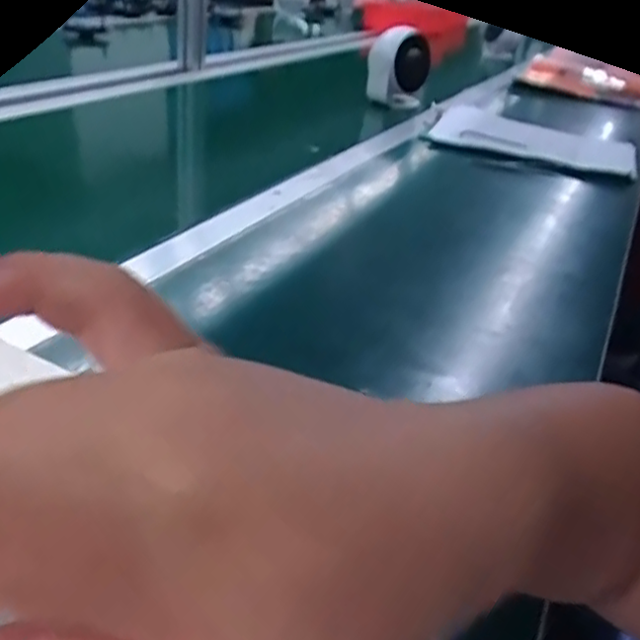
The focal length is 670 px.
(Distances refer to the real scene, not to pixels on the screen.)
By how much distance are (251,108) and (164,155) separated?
0.243m

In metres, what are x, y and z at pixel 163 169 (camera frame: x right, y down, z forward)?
(-0.335, -0.322, 1.427)

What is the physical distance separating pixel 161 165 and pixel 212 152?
144 millimetres

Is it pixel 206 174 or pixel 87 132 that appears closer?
pixel 206 174

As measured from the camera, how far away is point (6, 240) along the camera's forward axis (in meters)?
1.813

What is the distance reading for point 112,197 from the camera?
1597mm

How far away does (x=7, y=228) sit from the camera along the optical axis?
1.793 meters

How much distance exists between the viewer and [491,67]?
5.922ft

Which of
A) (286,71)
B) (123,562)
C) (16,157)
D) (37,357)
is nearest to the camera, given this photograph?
(123,562)

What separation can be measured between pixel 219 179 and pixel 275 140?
6.25 inches

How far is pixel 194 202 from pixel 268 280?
90.8 cm

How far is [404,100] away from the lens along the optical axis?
48.06 inches

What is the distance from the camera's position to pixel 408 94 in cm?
120.9

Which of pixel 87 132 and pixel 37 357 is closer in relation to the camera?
pixel 37 357

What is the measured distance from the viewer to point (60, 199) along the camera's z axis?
1.707 metres

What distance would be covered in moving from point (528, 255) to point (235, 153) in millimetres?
809

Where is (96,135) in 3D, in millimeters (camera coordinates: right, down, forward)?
(-519, -428, 1550)

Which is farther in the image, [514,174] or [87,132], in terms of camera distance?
[87,132]

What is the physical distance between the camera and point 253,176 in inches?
53.80

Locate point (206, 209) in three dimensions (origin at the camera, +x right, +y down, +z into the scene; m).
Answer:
(-0.240, -0.234, 1.416)

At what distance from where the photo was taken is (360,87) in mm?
1205

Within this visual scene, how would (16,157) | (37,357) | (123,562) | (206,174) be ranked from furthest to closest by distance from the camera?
(16,157)
(206,174)
(37,357)
(123,562)

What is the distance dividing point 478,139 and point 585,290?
46.6 cm
